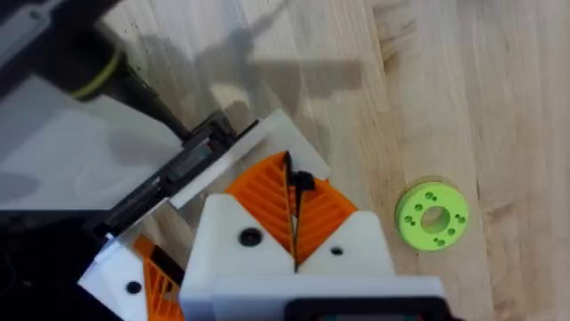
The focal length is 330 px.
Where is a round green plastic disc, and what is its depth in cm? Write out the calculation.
Pixel: (432, 200)
Edges: (395, 216), (468, 216)
Apparent size = 468 - 395 = 73 px
Physical size: about 8.9 cm
Depth = focal length * physical size / apparent size = 330 * 8.9 / 73 = 40.2 cm
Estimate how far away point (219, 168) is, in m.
0.19
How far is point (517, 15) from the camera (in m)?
0.37
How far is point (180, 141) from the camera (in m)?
0.19
